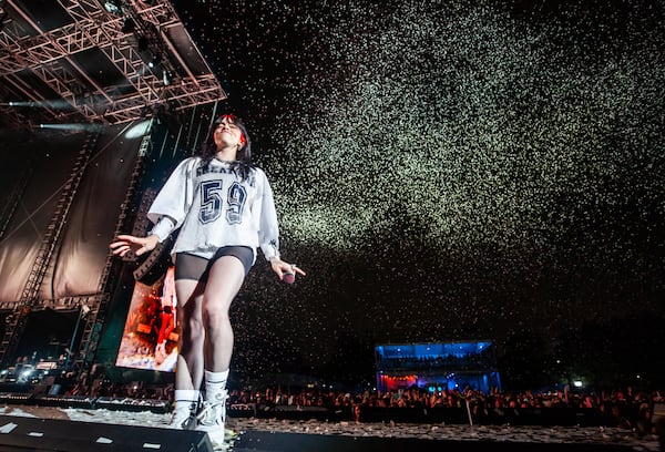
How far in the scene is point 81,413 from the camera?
3664mm

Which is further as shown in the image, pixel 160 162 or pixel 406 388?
pixel 406 388

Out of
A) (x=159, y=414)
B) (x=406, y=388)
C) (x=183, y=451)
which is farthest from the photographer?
(x=406, y=388)

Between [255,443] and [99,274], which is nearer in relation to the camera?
[255,443]

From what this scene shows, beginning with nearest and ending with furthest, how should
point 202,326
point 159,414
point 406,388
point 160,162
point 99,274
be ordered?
point 202,326
point 159,414
point 99,274
point 160,162
point 406,388

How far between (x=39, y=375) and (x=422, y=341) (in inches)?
1178

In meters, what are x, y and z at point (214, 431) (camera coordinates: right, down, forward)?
(-0.71, 1.23, 2.00)

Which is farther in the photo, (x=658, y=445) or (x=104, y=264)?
(x=104, y=264)

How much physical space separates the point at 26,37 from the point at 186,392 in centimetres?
1541

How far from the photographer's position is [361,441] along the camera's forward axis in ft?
5.37

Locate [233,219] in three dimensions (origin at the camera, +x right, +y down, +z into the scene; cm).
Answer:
(-73, -4, 245)

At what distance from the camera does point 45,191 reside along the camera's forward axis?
1455 cm

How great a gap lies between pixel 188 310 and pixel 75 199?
15.5 m

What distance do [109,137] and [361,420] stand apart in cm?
1566

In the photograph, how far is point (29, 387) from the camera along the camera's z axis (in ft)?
30.4

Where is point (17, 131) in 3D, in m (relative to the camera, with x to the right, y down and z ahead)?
(-14.52, -4.36, 15.33)

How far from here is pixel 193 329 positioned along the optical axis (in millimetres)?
2346

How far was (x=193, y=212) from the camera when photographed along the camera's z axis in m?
2.52

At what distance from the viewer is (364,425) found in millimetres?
4922

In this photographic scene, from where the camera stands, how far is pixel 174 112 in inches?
577

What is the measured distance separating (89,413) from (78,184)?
45.3ft

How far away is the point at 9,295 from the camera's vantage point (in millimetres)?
12984

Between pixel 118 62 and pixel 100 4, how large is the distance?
8.39ft
